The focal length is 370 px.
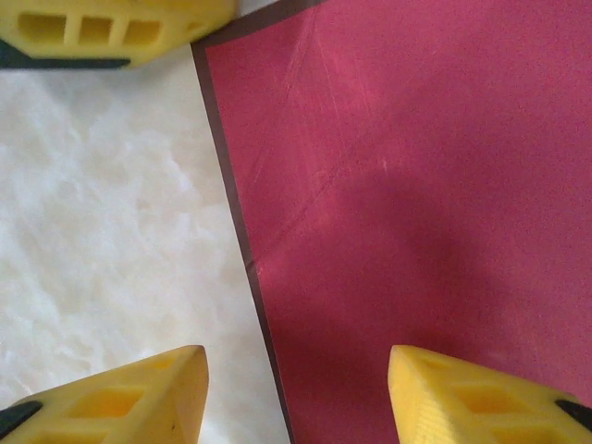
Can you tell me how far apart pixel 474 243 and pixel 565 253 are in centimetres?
2.2

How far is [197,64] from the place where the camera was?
12.1cm

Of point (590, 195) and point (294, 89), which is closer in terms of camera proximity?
point (590, 195)

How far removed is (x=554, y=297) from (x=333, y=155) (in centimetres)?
7.1

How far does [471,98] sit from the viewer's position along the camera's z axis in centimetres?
9.6

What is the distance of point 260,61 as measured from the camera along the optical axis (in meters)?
0.114

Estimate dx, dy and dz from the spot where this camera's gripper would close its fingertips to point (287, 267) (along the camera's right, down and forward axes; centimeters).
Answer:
(-0.4, -2.2, 2.4)

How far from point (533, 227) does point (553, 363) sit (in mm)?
37

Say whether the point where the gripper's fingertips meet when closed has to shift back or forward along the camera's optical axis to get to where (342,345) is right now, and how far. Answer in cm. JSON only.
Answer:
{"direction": "forward", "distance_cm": 2.1}

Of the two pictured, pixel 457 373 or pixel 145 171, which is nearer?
pixel 457 373

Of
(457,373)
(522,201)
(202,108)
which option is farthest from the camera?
(202,108)

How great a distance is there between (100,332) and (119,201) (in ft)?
0.180

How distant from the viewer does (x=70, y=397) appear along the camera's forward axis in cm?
6.5

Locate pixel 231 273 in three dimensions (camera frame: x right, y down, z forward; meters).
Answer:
(-0.022, 0.016, 0.124)

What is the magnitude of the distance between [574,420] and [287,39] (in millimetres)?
113

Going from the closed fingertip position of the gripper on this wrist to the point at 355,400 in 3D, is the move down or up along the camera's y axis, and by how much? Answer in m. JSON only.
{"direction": "down", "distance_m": 0.020}

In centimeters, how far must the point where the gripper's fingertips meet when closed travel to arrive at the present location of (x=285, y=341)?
2.7

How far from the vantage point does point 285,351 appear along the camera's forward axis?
0.396 ft

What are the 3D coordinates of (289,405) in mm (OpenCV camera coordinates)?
(-2, 60, 122)

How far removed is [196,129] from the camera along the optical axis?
0.404 ft

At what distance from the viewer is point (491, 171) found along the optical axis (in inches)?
3.79

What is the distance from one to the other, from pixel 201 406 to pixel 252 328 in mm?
37

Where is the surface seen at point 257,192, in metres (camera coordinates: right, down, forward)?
(-0.012, -0.011, 0.118)

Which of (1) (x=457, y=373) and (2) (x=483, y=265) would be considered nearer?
(1) (x=457, y=373)

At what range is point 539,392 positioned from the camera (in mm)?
66

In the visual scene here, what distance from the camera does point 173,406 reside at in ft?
0.231

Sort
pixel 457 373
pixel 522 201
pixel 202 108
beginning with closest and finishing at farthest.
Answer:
pixel 457 373, pixel 522 201, pixel 202 108
